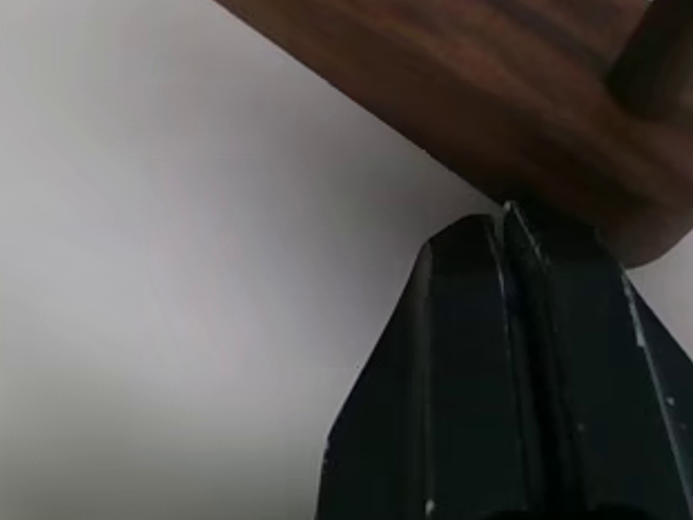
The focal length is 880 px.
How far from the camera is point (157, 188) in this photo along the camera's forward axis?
0.344ft

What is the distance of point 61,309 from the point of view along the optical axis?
99 millimetres

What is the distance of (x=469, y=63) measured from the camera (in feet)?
0.30

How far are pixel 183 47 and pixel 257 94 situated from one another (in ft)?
0.04

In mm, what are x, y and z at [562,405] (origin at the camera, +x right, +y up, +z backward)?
(15, -10, -63)

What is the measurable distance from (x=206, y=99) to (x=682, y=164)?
0.188 ft

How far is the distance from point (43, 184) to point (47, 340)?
0.02 meters

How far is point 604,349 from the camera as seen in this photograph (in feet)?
0.22

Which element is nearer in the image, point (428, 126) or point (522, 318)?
point (522, 318)

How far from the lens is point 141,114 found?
108 mm

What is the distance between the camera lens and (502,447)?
2.40 inches

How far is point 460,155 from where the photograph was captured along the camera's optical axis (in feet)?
0.35

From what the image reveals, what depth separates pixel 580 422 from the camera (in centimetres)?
6.1

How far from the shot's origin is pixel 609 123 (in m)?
0.09

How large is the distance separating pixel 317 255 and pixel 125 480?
0.03 meters

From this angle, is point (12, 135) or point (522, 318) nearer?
point (522, 318)

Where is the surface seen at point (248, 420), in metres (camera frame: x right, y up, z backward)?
(-0.010, -0.017, -0.096)

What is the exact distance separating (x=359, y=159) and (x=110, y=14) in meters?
0.04

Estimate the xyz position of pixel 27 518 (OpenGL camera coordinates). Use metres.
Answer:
(-0.031, -0.025, -0.091)

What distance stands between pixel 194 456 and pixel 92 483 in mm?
10
